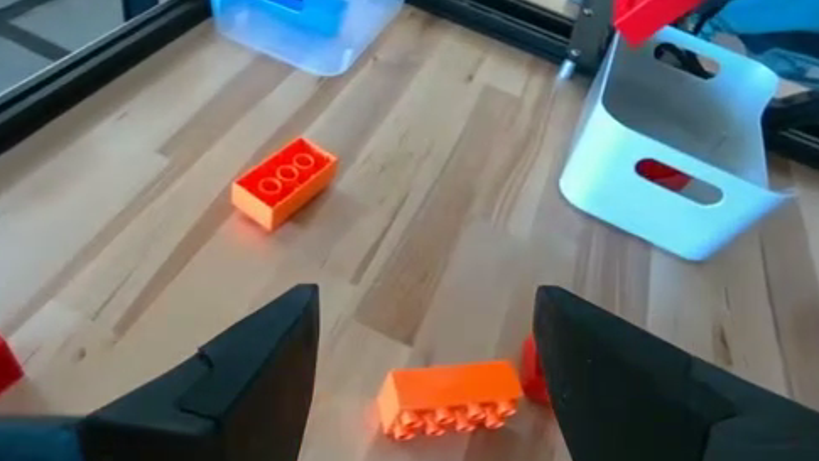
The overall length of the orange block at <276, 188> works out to 7 cm.
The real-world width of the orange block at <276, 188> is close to 4 cm.
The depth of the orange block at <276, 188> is 34 cm.
